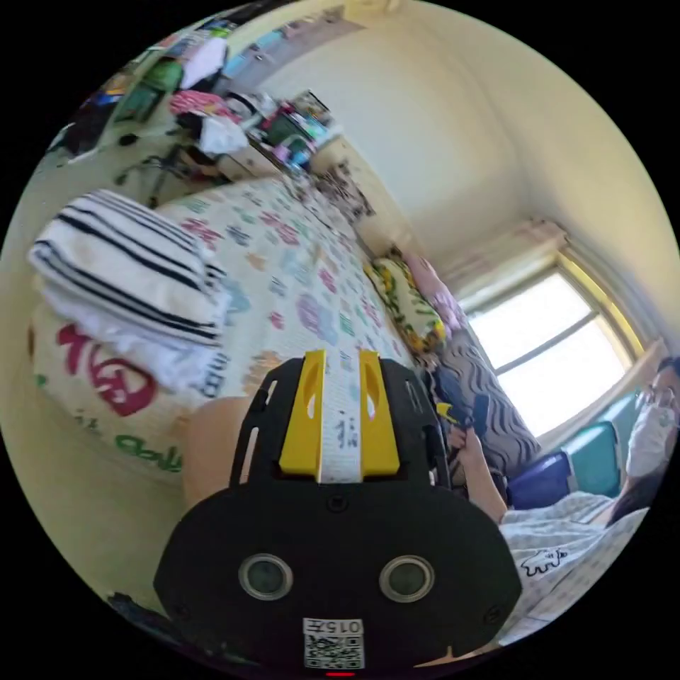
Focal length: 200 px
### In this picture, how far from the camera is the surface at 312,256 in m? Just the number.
0.82

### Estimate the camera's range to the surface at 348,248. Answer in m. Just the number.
1.48

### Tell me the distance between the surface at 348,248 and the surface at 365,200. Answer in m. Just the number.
0.68

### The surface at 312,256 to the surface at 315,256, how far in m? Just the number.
0.04

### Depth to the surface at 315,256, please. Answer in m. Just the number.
0.86

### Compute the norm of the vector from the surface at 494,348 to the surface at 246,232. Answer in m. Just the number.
2.19

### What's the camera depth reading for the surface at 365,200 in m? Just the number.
1.63

